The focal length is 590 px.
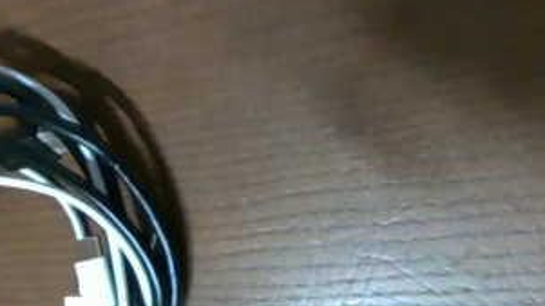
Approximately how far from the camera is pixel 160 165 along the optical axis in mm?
189

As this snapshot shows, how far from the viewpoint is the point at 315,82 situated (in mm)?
170

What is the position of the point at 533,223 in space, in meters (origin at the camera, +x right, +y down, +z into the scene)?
(0.069, 0.019, 0.152)

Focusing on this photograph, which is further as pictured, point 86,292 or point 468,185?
point 86,292

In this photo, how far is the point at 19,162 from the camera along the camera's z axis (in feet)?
0.603

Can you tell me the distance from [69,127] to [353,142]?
0.284 ft

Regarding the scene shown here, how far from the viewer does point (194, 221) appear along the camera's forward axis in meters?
0.186

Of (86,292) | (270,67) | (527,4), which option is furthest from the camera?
(86,292)

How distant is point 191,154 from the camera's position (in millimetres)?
185

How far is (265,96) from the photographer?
0.175 meters

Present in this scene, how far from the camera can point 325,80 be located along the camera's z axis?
0.169 meters

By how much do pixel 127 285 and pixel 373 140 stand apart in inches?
3.45

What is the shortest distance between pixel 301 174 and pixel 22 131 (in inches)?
3.66

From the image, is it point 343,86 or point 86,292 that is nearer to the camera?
point 343,86

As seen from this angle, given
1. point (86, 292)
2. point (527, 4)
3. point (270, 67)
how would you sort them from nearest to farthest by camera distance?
point (527, 4)
point (270, 67)
point (86, 292)

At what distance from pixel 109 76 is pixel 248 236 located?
0.068 metres

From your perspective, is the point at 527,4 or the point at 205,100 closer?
the point at 527,4

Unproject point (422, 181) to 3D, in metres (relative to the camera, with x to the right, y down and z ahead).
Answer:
(0.042, 0.008, 0.161)

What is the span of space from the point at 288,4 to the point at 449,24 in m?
0.045

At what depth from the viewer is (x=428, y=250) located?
162 mm

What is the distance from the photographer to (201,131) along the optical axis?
0.183 meters

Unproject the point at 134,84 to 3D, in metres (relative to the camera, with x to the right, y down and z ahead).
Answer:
(-0.043, -0.021, 0.190)
